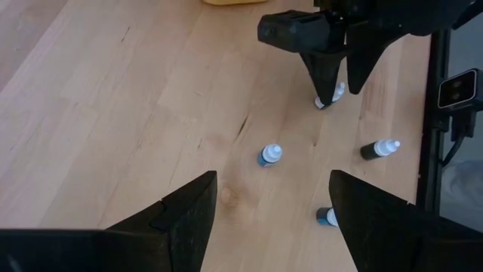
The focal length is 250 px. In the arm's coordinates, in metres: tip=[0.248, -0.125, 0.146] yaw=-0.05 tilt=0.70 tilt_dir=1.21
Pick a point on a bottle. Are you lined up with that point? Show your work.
Bottle: pixel (383, 147)
Spot straight below the gripper: (217, 201)
Error right in the picture ≈ 0.172 m
Error up in the picture ≈ 0.057 m
Picture right, in the arm's axes = (cos(yaw), sin(yaw)) = (cos(-0.05), sin(-0.05)) = (0.999, -0.050)
Picture up, in the arm's axes = (-sin(yaw), cos(yaw)) = (0.050, 0.999)
Move = error right × picture right + error up × picture up = 0.172 × (0.999, -0.050) + 0.057 × (0.050, 0.999) = (0.175, 0.048) m
New position = tip + move = (0.248, -0.125) + (0.175, 0.048) = (0.423, -0.077) m
Distance to move = √(0.175² + 0.048²) = 0.181 m
Lined up (within 0.02 m)? 0.181 ≥ 0.02, so no
